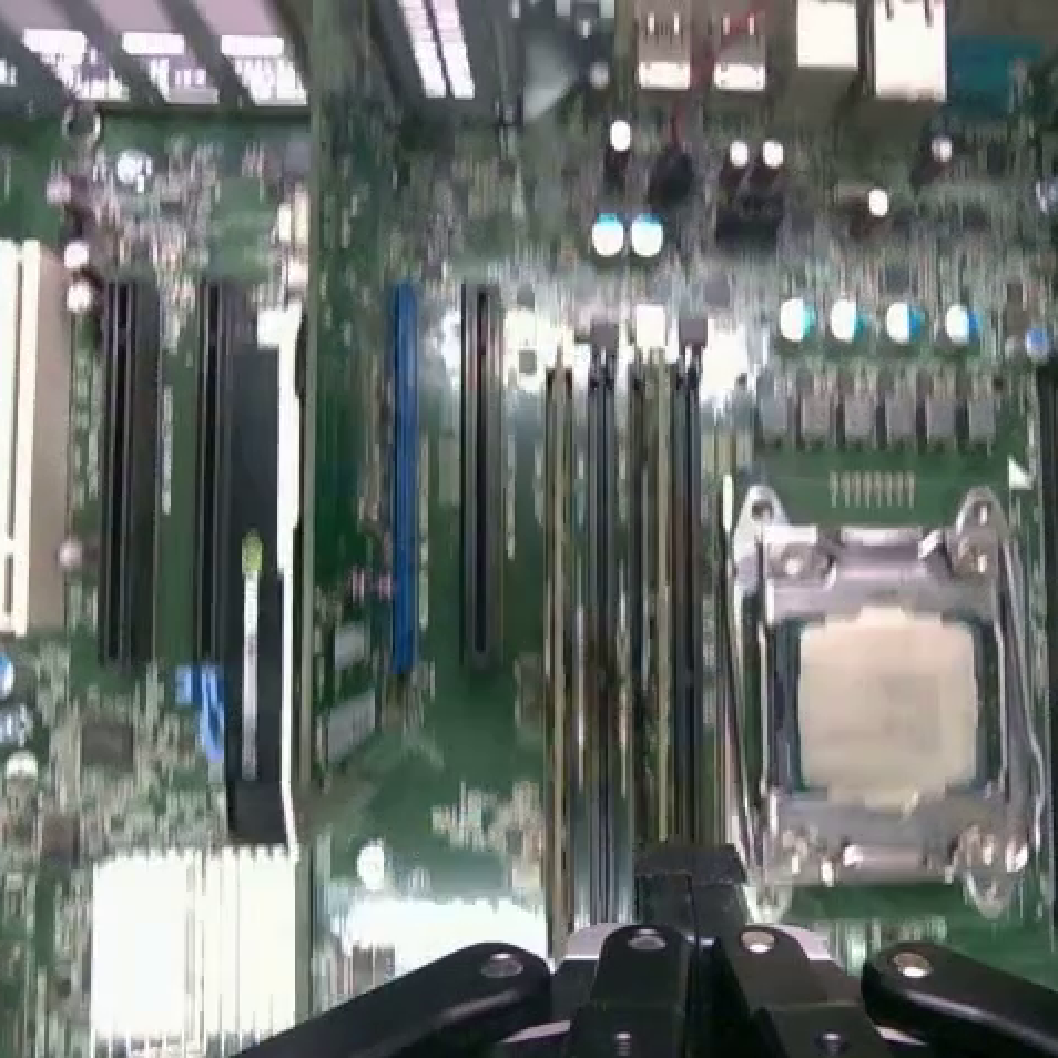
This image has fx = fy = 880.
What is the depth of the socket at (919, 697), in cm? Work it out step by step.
Actual size ≈ 6.7 cm
Edges: (761, 711), (1028, 688)
Size in pixels = √((1028 - 761)² + (711 - 688)²) = 268 px
Depth = focal length × actual size / size in pixels = 880 × 6.7 / 268 = 22.0 cm
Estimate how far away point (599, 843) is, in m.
0.206
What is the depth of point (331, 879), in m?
0.204
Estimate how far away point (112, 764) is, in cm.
20.1
